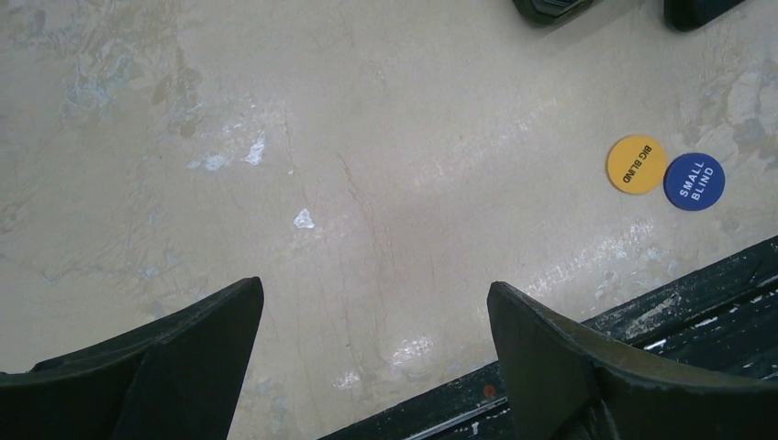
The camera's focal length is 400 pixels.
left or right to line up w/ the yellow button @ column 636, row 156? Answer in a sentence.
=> For the yellow button @ column 636, row 156, it's right.
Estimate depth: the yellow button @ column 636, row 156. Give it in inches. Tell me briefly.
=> 12.7 in or so.
